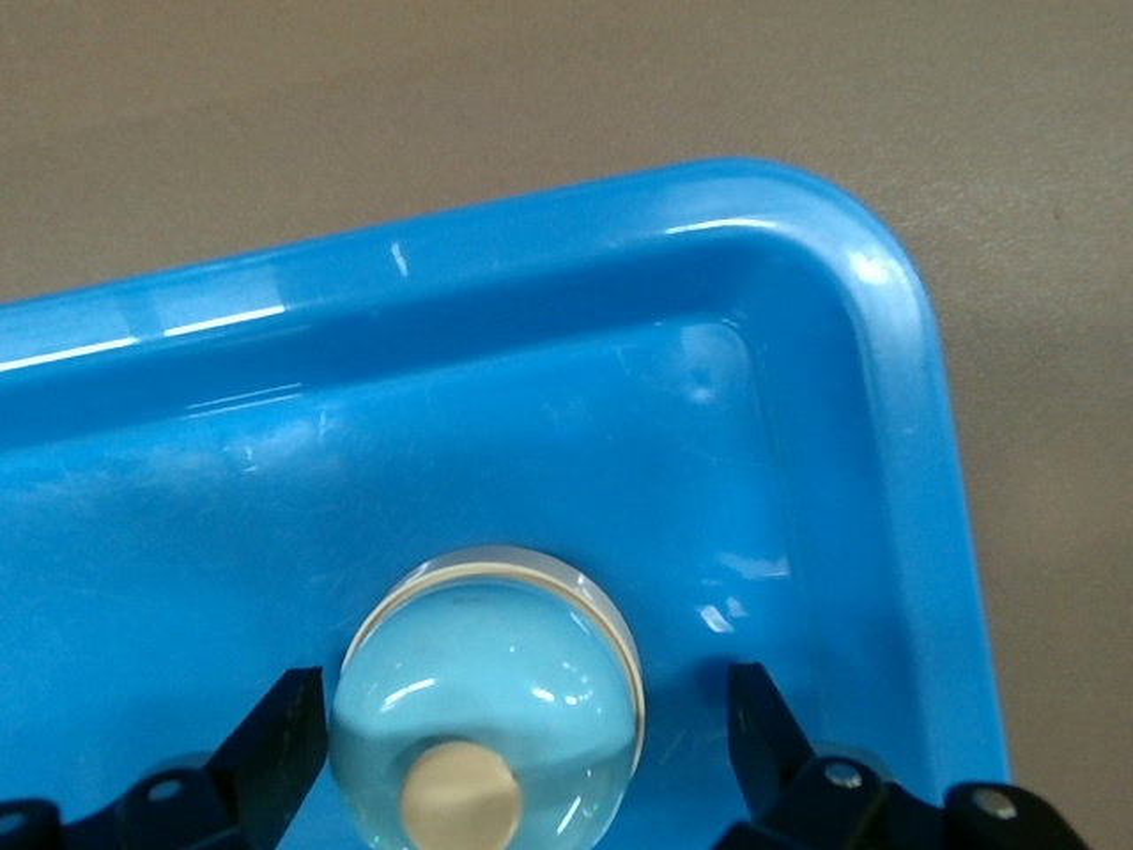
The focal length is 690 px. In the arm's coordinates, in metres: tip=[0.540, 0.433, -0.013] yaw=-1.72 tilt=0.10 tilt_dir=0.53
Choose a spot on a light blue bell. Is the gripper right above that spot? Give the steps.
Light blue bell: at (491, 709)
Going straight down, the gripper lands at: (525, 677)
Error right in the picture ≈ 0.000 m
Error up in the picture ≈ 0.014 m, after correcting for the viewing angle (in raw pixels, the point is below the landing spot)
Picture right, in the arm's axes = (cos(yaw), sin(yaw)) = (cos(-1.72), sin(-1.72)) = (-0.149, -0.989)
Picture up, in the arm's axes = (-sin(yaw), cos(yaw)) = (0.989, -0.149)
Move = error right × picture right + error up × picture up = 0.000 × (-0.149, -0.989) + 0.014 × (0.989, -0.149) = (0.014, -0.002) m
Goal = tip + move = (0.540, 0.433) + (0.014, -0.002) = (0.554, 0.431) m
Length of the move = √(0.014² + (-0.002)²) = 0.014 m
Lined up (within 0.02 m)? 0.014 < 0.02, so yes
